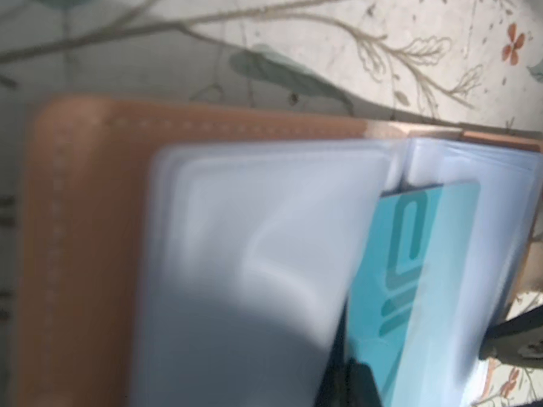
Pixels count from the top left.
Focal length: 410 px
(1) The spot at (424, 395) and the spot at (418, 170): which is further from the camera? Tell me briefly.
Solution: The farther one is the spot at (424, 395).
(2) From this vantage point, how far off is the spot at (381, 23)? Answer in centimeters. Tell me briefly.
Solution: About 8.5 centimeters from the camera.
(3) What distance separates the spot at (410, 9) from the camera? Answer in centimeters. Tell me briefly.
Solution: Roughly 8.8 centimeters.
(4) what depth is the spot at (446, 14) at
Answer in centimeters. Tell me briefly.
Solution: Approximately 9.4 centimeters.
(5) Quick one: depth of the spot at (480, 9)? Answer in centimeters. Tell me briefly.
Solution: Approximately 10.0 centimeters.
(6) i need the depth for the spot at (470, 359)
Answer in centimeters. Tell me briefly.
Solution: It's roughly 14.5 centimeters from the lens.
(7) Measure the straight-line distance from the spot at (424, 395) to the spot at (470, 359). Answer in centimeters. Tell me briefly.
Solution: About 2.7 centimeters, straight-line.
(8) What's the length of the vector from the spot at (418, 170) to the spot at (410, 9)? Answer in centimeters. Tell me briefly.
Solution: About 3.7 centimeters.
